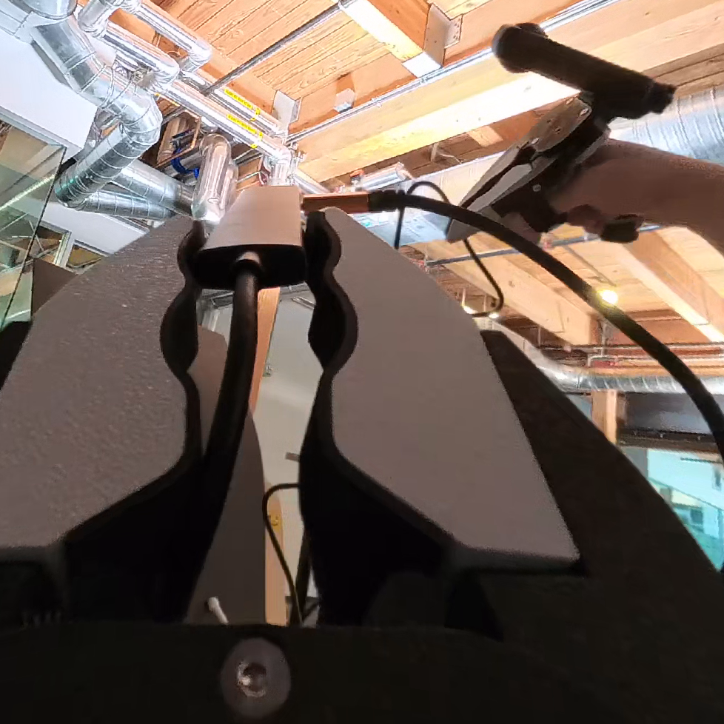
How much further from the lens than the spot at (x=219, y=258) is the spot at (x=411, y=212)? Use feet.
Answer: The spot at (x=411, y=212) is farther from the camera than the spot at (x=219, y=258) by 10.8ft.
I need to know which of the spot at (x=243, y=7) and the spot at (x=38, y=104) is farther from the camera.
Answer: Of the spot at (x=243, y=7) and the spot at (x=38, y=104), the one with the larger depth is the spot at (x=243, y=7).
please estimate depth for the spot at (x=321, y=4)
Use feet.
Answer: The estimated depth of the spot at (x=321, y=4) from the camera is 9.6ft.
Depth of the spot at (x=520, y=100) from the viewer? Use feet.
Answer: From the lens, the spot at (x=520, y=100) is about 8.9ft away.
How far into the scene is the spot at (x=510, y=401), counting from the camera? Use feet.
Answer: In camera coordinates, the spot at (x=510, y=401) has a depth of 0.3ft.
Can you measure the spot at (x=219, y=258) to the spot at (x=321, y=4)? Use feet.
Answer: The spot at (x=219, y=258) and the spot at (x=321, y=4) are 11.2ft apart.
